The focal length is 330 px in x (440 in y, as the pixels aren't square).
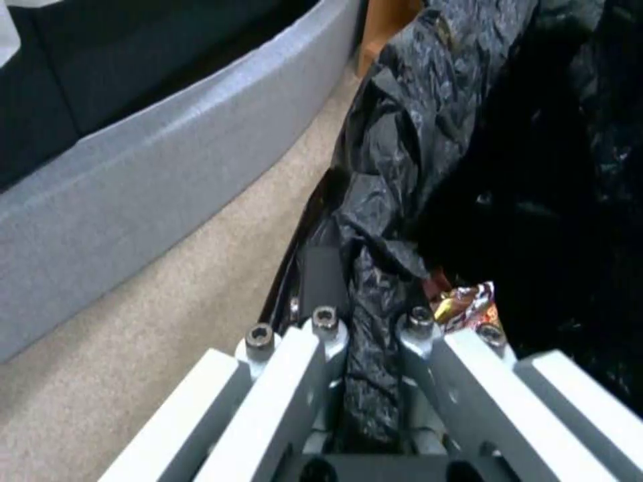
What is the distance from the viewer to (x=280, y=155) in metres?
0.71

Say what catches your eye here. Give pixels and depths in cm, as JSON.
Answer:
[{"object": "crinkly black bag", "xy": [394, 175], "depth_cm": 13.0}]

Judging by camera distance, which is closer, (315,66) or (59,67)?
(59,67)

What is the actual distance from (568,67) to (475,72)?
2.55 inches

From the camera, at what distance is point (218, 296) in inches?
21.21

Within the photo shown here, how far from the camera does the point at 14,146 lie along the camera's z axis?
34.5 cm

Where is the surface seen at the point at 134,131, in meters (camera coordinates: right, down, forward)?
(-0.246, -0.110, 0.430)

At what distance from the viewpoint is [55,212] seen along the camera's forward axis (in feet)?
1.28

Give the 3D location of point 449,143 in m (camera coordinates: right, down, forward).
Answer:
(0.059, -0.033, 0.146)

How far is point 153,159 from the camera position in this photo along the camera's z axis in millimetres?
455

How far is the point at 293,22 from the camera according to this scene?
2.014 feet

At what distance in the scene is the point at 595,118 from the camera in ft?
0.57

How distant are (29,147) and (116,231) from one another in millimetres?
130

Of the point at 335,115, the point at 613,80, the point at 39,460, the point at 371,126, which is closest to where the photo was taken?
the point at 371,126

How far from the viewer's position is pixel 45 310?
0.45 meters

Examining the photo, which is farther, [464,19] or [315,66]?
[315,66]

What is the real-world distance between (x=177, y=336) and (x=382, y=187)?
18.14 inches

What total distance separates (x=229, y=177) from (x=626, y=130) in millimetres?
543
